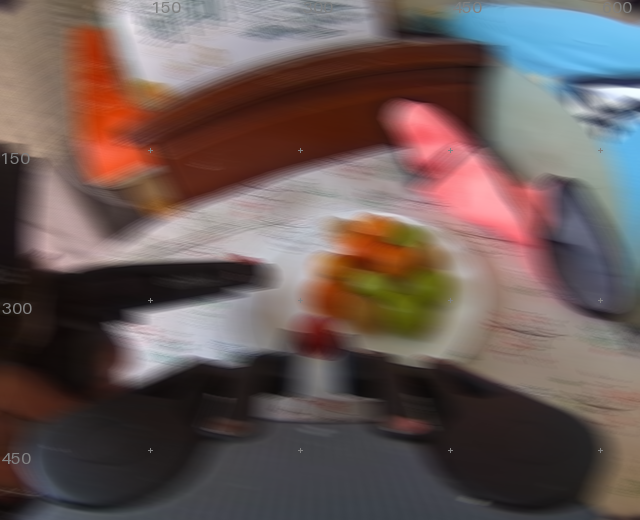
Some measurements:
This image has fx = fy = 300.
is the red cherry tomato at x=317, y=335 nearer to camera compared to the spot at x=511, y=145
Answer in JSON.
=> {"answer": true}
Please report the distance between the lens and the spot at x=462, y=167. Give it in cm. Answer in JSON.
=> {"answer_cm": 29.5}
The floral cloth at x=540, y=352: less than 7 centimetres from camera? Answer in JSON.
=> {"answer": false}
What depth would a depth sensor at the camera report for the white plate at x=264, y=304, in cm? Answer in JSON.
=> {"answer_cm": 25.0}
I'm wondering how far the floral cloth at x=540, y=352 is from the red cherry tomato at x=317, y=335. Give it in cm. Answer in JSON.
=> {"answer_cm": 17.2}
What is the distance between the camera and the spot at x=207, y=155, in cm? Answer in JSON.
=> {"answer_cm": 35.1}
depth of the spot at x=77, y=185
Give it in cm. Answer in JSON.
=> {"answer_cm": 41.7}
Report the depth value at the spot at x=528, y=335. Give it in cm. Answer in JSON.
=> {"answer_cm": 18.0}
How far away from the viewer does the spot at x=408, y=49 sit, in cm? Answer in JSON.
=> {"answer_cm": 25.6}
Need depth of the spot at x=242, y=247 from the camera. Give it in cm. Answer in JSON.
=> {"answer_cm": 33.7}
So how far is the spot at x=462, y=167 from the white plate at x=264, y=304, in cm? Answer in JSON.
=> {"answer_cm": 25.9}
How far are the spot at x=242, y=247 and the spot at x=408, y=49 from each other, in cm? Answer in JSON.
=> {"answer_cm": 30.1}
